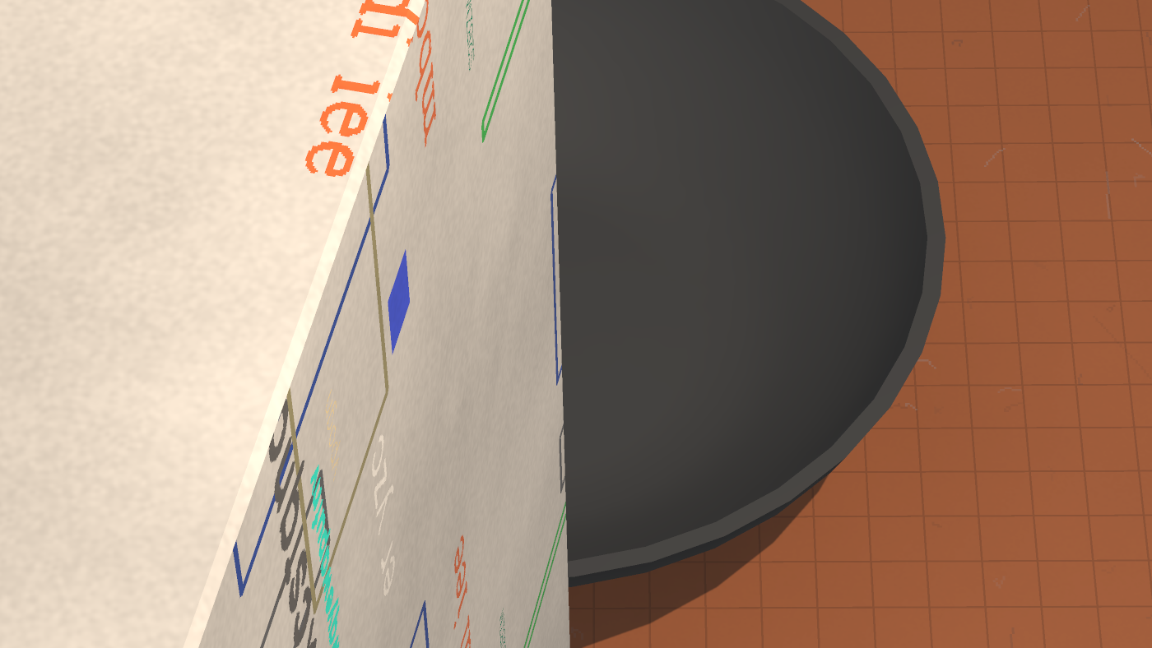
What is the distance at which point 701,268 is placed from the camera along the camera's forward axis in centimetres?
65.5

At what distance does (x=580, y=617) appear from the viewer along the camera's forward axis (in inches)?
24.20

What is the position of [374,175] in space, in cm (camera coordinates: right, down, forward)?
(-1.5, -1.1, 28.6)

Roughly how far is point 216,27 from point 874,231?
35.5 cm

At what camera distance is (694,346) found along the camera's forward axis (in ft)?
2.11

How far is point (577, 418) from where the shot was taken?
63.5cm

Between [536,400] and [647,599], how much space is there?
0.790ft

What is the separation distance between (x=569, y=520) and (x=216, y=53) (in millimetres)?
337

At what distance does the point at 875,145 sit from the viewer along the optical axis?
641mm

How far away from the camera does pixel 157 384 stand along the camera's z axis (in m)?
0.27

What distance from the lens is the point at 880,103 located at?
639 millimetres

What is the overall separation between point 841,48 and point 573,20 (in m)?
0.05

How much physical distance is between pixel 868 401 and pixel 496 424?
0.823 feet

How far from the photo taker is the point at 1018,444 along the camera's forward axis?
2.084ft

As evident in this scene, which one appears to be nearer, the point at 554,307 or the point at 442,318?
the point at 442,318

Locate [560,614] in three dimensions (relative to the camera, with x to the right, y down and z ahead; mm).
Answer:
(-2, 33, 422)

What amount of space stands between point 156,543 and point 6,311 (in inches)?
0.95

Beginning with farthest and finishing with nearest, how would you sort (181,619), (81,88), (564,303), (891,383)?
1. (564,303)
2. (891,383)
3. (81,88)
4. (181,619)

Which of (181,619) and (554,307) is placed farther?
(554,307)

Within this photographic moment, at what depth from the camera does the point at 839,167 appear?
2.124 ft

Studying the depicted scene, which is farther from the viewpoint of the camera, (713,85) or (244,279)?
(713,85)

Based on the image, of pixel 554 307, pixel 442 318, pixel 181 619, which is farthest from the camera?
pixel 554 307

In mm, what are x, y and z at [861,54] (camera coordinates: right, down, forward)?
(49, -46, 645)
